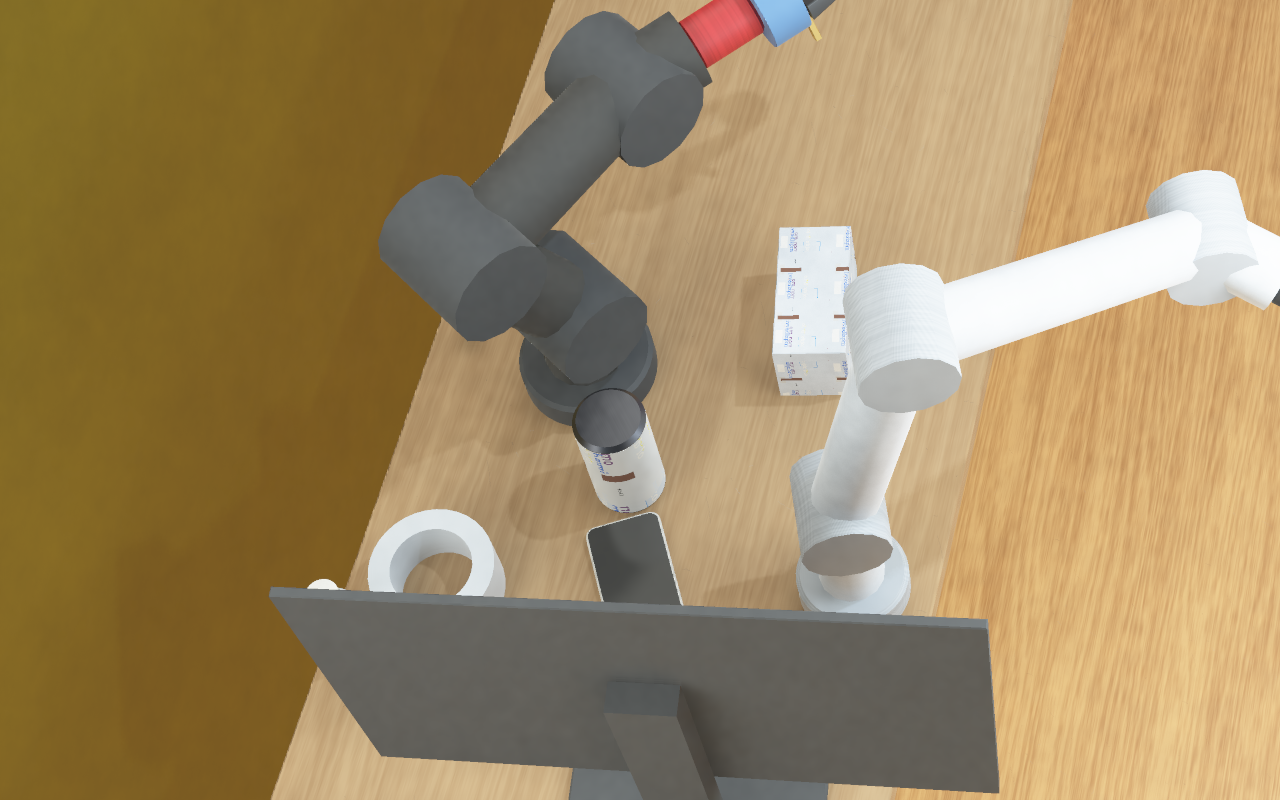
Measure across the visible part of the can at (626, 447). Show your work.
True size ≈ 6.3 cm
Edges: (585, 462), (653, 439)
Size in pixels = sqrt((653 - 585)^2 + (462 - 439)^2) = 72 px
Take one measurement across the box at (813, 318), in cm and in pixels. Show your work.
True size ≈ 15.5 cm
Edges: (809, 394), (819, 227)
Size in pixels = sqrt((819 - 809)^2 + (394 - 227)^2) = 167 px
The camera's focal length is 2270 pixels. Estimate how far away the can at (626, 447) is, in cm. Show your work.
Distance = focal length * true size / size in pixels = 2270 * 6.3 / 72 = 198.6 cm
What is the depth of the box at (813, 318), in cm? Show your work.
Distance = focal length * true size / size in pixels = 2270 * 15.5 / 167 = 210.7 cm
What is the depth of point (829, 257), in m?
2.090
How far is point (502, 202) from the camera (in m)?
1.895
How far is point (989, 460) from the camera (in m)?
3.080
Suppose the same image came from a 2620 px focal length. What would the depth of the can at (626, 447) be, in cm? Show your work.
Distance = focal length * true size / size in pixels = 2620 * 6.3 / 72 = 229.2 cm
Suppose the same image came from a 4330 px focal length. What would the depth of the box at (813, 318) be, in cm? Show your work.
Distance = focal length * true size / size in pixels = 4330 * 15.5 / 167 = 401.9 cm
